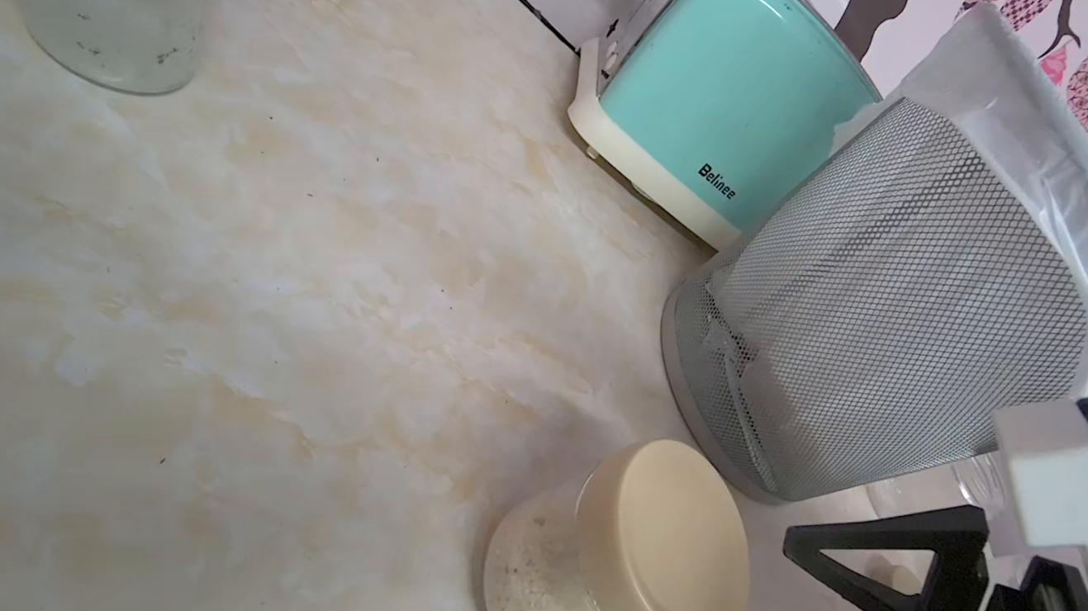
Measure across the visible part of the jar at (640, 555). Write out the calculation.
Real size ≈ 12.5 cm
Endpoints: (483, 592), (743, 532)
Apparent size = √((743 - 483)² + (592 - 532)²) = 267 px
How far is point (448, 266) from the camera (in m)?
0.346
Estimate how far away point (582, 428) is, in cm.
36.4
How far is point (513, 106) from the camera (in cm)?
45.7
